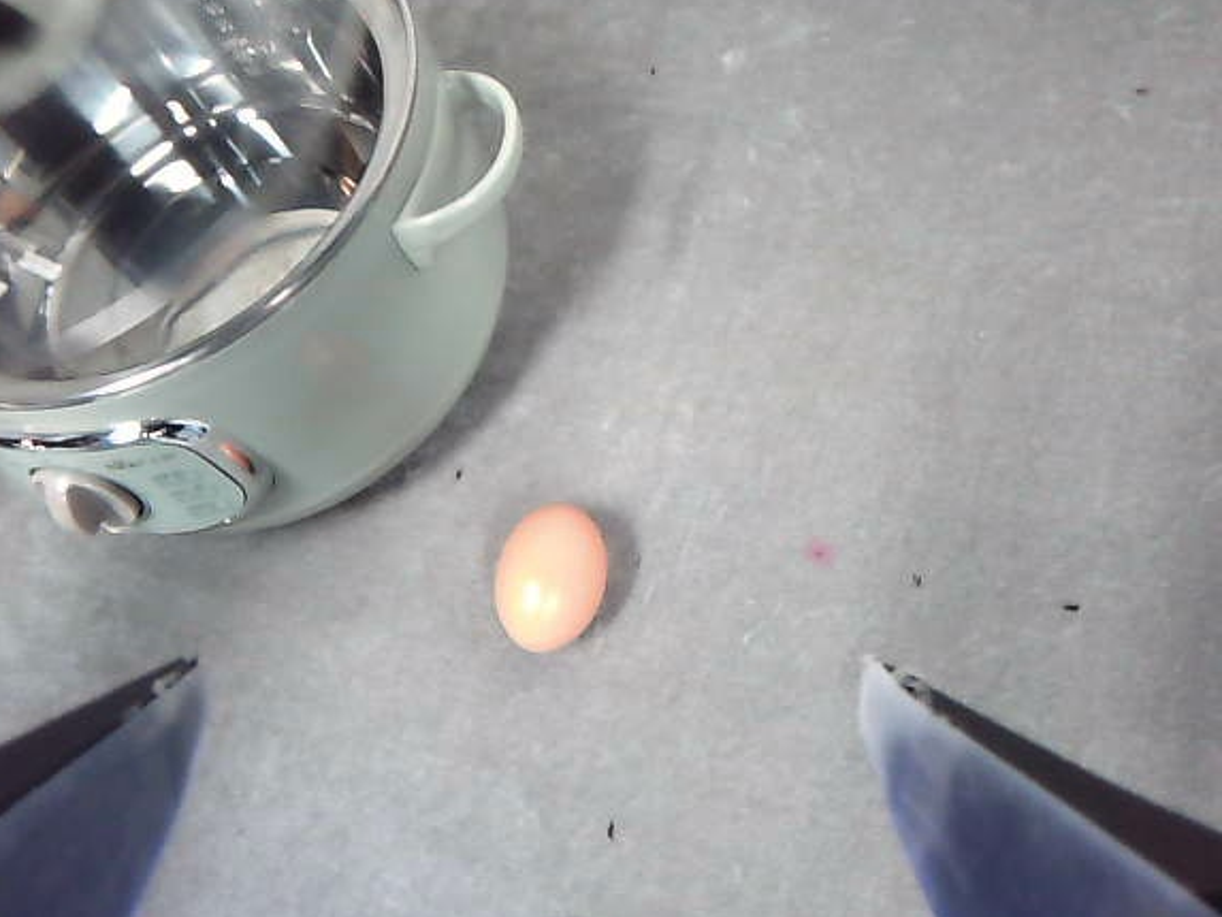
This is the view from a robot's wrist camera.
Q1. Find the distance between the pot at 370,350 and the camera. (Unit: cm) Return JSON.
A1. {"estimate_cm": 35.4}

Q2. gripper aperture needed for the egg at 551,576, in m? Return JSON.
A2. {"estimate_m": 0.044}

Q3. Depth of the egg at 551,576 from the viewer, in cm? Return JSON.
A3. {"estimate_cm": 36.1}

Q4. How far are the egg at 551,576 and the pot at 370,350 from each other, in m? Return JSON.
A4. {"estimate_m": 0.107}

